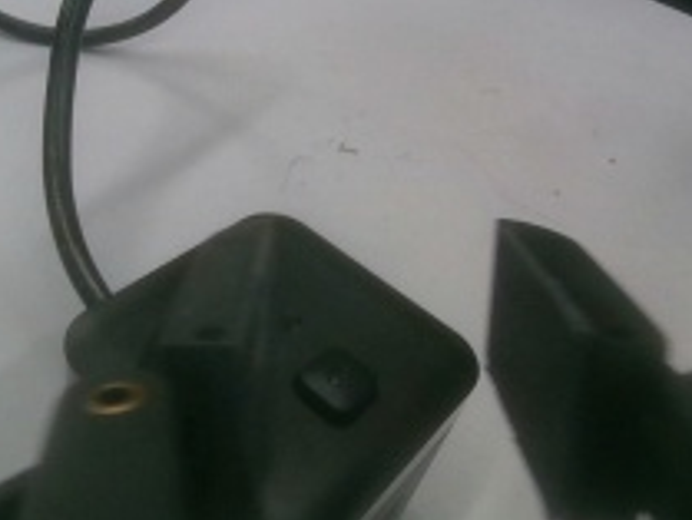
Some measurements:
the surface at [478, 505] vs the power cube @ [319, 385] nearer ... the power cube @ [319, 385]
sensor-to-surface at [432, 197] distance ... 27.5 centimeters
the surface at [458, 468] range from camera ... 19.1 centimeters
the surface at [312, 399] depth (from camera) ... 12.5 centimeters
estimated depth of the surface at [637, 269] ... 27.2 centimeters
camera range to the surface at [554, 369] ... 8.1 centimeters
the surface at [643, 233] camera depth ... 28.9 centimeters
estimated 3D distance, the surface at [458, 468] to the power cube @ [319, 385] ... 8.0 centimeters
